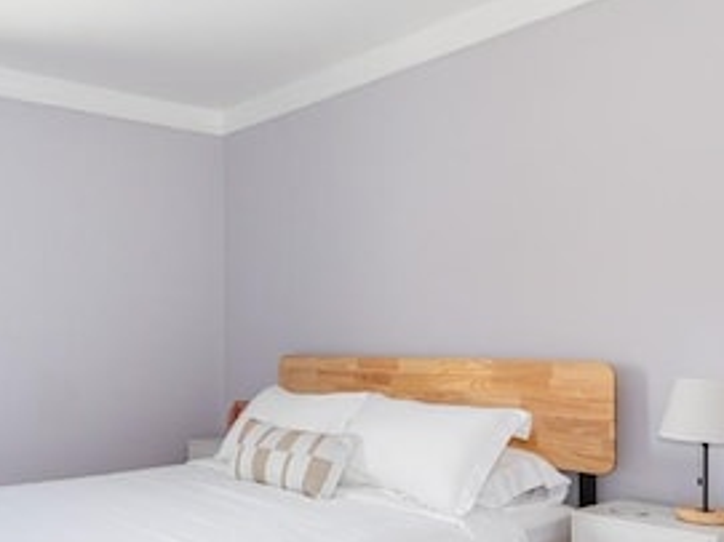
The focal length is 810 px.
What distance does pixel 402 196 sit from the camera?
3811 mm

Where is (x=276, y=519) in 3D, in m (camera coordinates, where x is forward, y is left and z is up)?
(2.53, 0.28, -0.79)

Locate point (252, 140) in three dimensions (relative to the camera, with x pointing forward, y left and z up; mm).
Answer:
(4658, 648, 741)

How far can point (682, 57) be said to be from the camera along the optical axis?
9.75 ft

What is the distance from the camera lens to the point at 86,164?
4.22 m

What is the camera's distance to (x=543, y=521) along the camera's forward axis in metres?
2.80

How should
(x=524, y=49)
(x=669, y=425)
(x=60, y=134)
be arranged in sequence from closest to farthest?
(x=669, y=425), (x=524, y=49), (x=60, y=134)

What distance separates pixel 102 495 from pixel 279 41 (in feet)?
7.04

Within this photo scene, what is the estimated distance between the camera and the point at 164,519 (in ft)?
8.18

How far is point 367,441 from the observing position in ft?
10.1

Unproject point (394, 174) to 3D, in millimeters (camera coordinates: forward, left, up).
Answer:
(3850, -122, 434)

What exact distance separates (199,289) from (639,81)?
261cm

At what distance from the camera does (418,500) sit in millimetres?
2781

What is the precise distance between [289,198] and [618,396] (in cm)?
205

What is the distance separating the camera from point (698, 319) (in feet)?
9.42

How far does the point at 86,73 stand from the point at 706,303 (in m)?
2.98

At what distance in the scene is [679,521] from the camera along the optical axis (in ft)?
8.53

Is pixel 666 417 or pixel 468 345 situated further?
pixel 468 345

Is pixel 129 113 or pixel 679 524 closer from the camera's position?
pixel 679 524

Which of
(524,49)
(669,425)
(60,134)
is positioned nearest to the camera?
(669,425)

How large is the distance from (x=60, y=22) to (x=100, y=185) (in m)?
1.08

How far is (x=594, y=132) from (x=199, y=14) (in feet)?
5.32

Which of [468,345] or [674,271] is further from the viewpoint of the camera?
[468,345]
